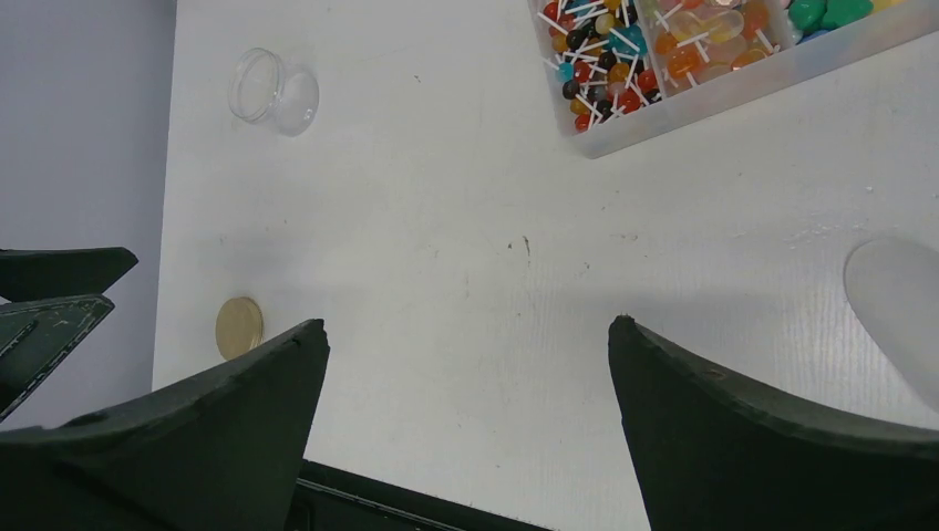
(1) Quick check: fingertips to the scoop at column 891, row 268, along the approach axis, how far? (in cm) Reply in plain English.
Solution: Roughly 10 cm.
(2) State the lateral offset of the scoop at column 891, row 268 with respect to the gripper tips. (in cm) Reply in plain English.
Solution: Probably 26 cm right.
